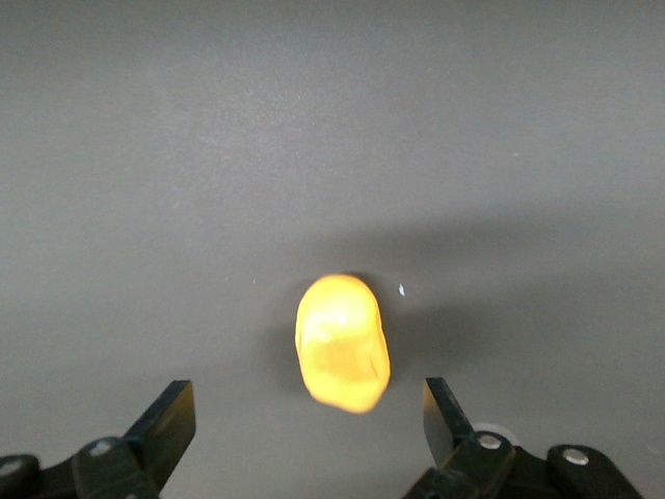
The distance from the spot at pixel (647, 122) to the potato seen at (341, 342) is 25.2 centimeters.
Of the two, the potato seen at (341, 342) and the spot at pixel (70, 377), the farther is the spot at pixel (70, 377).
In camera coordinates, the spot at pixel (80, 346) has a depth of 30.0 centimeters.
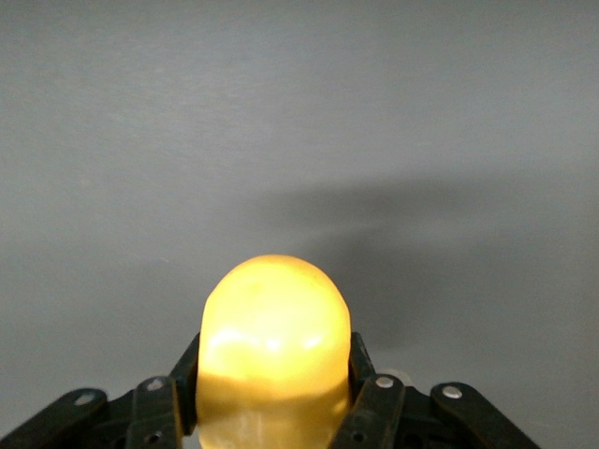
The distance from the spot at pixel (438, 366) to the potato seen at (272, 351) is 21.4 centimeters.
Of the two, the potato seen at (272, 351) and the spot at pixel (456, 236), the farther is the spot at pixel (456, 236).
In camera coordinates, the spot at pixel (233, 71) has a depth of 23.6 centimeters.
